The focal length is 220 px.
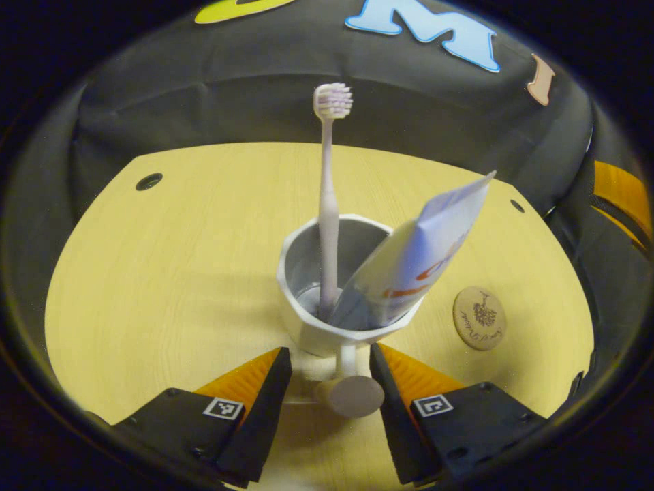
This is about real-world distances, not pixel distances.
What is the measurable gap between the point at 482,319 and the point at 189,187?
1.605ft

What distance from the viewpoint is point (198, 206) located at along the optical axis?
0.277 m

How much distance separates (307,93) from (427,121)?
30.9 centimetres

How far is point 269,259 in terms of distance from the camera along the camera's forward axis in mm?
238

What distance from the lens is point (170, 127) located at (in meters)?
0.375

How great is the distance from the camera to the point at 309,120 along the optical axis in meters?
0.420

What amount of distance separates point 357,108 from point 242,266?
1.509 feet

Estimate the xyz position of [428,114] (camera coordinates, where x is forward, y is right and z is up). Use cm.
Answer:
(41.8, 26.0, 37.9)

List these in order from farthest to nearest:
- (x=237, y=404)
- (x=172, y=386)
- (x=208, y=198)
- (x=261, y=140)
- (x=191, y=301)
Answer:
(x=261, y=140) → (x=208, y=198) → (x=191, y=301) → (x=172, y=386) → (x=237, y=404)

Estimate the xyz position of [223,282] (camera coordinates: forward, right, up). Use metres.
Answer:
(0.209, -0.110, -0.044)

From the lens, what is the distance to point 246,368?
100 millimetres

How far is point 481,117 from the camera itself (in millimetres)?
392

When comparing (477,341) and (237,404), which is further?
(477,341)

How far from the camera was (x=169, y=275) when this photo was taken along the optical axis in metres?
0.201

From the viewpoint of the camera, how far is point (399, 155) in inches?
19.17

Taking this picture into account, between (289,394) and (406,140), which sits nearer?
(289,394)

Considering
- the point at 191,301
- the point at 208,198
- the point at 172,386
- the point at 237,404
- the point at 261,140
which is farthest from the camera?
the point at 261,140

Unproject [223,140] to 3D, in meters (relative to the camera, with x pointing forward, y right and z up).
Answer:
(0.444, -0.259, 0.300)

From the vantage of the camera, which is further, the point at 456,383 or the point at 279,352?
the point at 279,352

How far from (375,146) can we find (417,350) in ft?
1.712

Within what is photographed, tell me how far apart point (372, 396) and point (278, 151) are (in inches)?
18.60

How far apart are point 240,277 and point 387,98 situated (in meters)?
0.520

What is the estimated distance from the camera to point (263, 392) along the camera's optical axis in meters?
0.077
